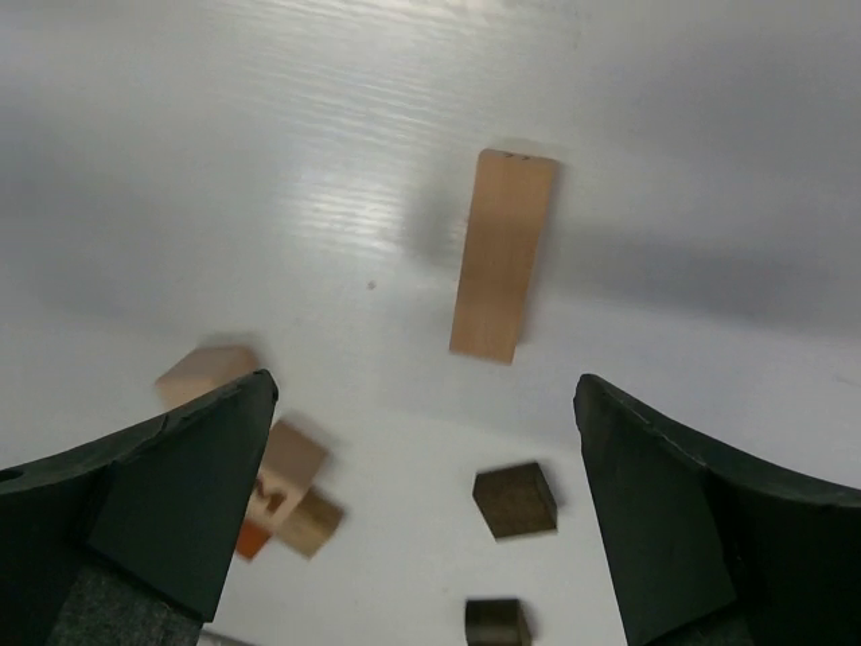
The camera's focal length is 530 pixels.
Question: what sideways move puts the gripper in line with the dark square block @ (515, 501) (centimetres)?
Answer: 3.8 centimetres to the right

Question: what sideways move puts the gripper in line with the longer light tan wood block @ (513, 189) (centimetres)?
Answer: 2.8 centimetres to the right

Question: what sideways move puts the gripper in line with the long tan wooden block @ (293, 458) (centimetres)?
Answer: 6.4 centimetres to the left

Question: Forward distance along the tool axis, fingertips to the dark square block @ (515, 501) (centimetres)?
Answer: 0.6 centimetres

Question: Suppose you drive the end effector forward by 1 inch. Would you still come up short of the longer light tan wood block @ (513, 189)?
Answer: yes

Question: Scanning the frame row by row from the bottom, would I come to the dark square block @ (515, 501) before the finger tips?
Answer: yes

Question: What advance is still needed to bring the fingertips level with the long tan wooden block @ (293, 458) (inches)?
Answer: 1.0 inches

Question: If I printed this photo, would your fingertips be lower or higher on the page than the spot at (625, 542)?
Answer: higher

